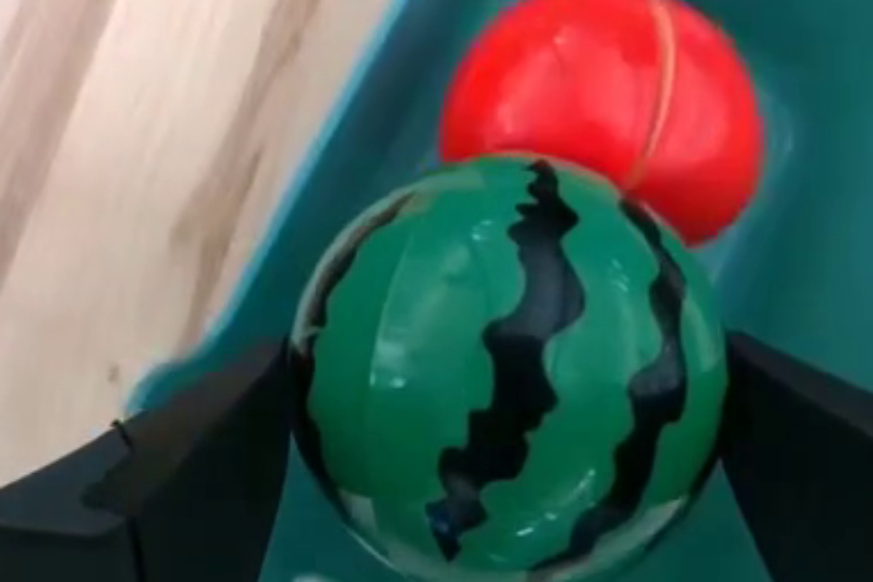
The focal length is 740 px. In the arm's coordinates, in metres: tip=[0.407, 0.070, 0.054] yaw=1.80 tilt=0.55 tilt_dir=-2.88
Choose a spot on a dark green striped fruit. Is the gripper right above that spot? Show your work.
Dark green striped fruit: pixel (506, 373)
Where the gripper would land: (499, 363)
Gap right in the image: about -0.001 m
Gap up in the image: about -0.002 m
Image right, in the arm's axes = (cos(yaw), sin(yaw)) = (cos(1.80), sin(1.80)) = (-0.227, 0.974)
Image up, in the arm's axes = (-sin(yaw), cos(yaw)) = (-0.974, -0.227)
Move = gap right * image right + gap up * image up = -0.001 * (-0.227, 0.974) + (-0.002) * (-0.974, -0.227) = (0.002, -0.001) m
Target = tip + move = (0.407, 0.070) + (0.002, -0.001) = (0.409, 0.069) m
Length of the move = sqrt(0.002^2 + (-0.001)^2) = 0.002 m
Lined up (within 0.02 m)? 0.002 < 0.02, so yes
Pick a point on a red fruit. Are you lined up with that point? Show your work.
Red fruit: pixel (609, 76)
Where the gripper would land: (499, 363)
Gap right in the image: about 0.018 m
Gap up in the image: about 0.046 m
Image right, in the arm's axes = (cos(yaw), sin(yaw)) = (cos(1.80), sin(1.80)) = (-0.227, 0.974)
Image up, in the arm's axes = (-sin(yaw), cos(yaw)) = (-0.974, -0.227)
Move = gap right * image right + gap up * image up = 0.018 * (-0.227, 0.974) + 0.046 * (-0.974, -0.227) = (-0.049, 0.007) m
Target = tip + move = (0.407, 0.070) + (-0.049, 0.007) = (0.358, 0.077) m
Length of the move = sqrt((-0.049)^2 + 0.007^2) = 0.049 m
Lined up (within 0.02 m)? 0.049 >= 0.02, so no
